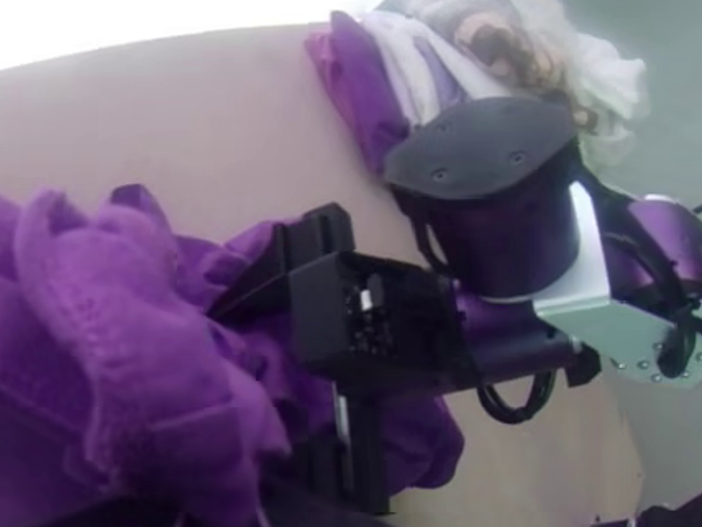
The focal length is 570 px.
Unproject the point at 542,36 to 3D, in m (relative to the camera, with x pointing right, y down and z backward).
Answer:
(0.200, -0.226, -0.515)

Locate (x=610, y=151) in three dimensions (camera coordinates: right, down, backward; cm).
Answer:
(29.7, -12.9, -58.3)

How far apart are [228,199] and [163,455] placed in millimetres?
337

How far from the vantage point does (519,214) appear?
213mm

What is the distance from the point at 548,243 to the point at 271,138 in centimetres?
29.1

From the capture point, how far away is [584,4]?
0.90 meters

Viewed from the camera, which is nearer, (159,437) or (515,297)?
(159,437)

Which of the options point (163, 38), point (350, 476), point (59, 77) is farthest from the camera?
point (163, 38)

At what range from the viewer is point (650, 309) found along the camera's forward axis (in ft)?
0.76

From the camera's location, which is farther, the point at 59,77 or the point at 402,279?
the point at 59,77

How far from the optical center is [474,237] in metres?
0.22

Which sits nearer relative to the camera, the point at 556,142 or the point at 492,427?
the point at 556,142

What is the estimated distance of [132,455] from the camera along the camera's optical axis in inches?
2.88

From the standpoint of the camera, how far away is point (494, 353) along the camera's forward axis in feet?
0.83

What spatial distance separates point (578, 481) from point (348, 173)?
43.6 centimetres

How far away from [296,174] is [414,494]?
0.881ft

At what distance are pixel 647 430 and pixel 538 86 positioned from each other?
79.9cm

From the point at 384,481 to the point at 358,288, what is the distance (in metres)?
0.12

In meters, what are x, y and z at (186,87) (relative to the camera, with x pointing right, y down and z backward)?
(-0.123, -0.141, -0.418)

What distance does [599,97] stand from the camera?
54.8cm

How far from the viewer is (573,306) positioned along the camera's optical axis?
0.23m

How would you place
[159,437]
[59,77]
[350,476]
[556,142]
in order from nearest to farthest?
[159,437], [556,142], [350,476], [59,77]

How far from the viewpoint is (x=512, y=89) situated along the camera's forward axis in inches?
19.13
